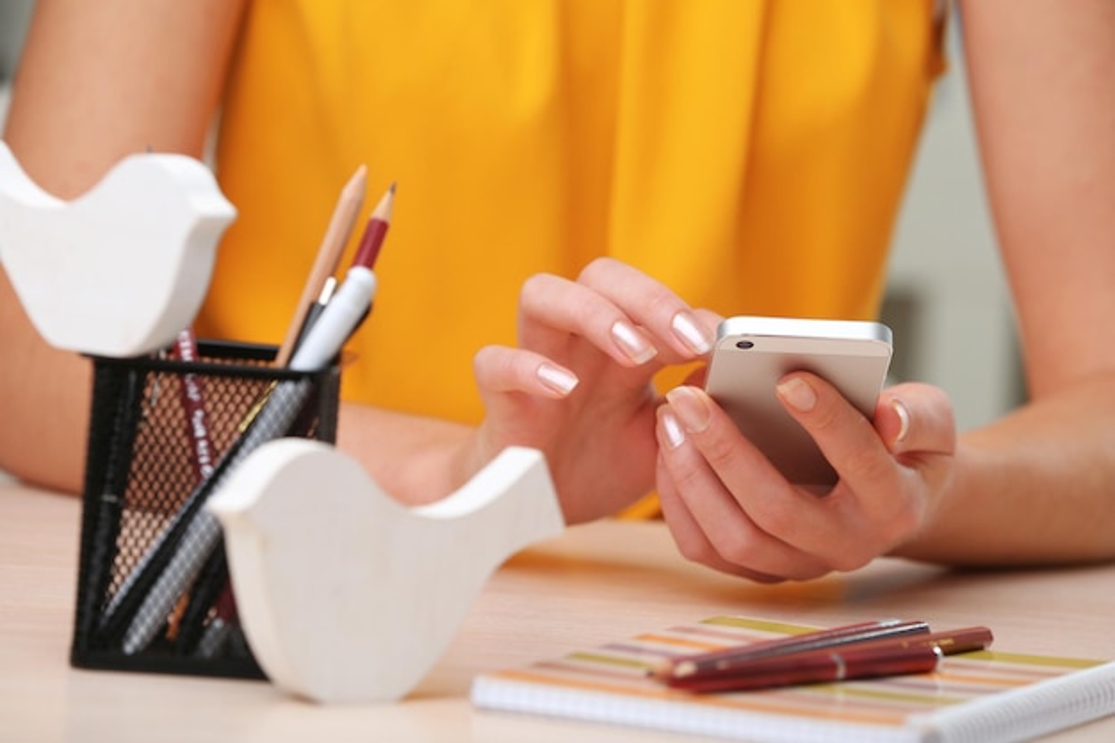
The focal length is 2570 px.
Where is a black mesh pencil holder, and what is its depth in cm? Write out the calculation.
Location: (166, 499)
Edges: (123, 667), (227, 346)
Span in pixels = √((227 − 123)² + (667 − 346)²) = 337 px
Actual span ≈ 10.1 cm
Depth = focal length × actual span / span in pixels = 2570 × 10.1 / 337 = 77.0 cm
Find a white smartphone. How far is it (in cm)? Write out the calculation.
Location: (781, 357)
Edges: (722, 407), (891, 344)
Span in pixels = √((891 − 722)² + (407 − 344)²) = 180 px
Actual span ≈ 6.3 cm
Depth = focal length × actual span / span in pixels = 2570 × 6.3 / 180 = 90.0 cm
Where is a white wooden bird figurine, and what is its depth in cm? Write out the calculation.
Location: (367, 563)
Edges: (236, 592), (563, 521)
Span in pixels = √((563 − 236)² + (592 − 521)²) = 335 px
Actual span ≈ 9.4 cm
Depth = focal length × actual span / span in pixels = 2570 × 9.4 / 335 = 72.1 cm
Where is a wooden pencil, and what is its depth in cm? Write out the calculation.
Location: (326, 257)
Edges: (278, 366), (364, 166)
Span in pixels = √((364 − 278)² + (366 − 166)²) = 218 px
Actual span ≈ 6.7 cm
Depth = focal length × actual span / span in pixels = 2570 × 6.7 / 218 = 79.0 cm
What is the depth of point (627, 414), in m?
1.073
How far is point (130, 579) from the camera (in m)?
0.762
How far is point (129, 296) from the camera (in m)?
0.729
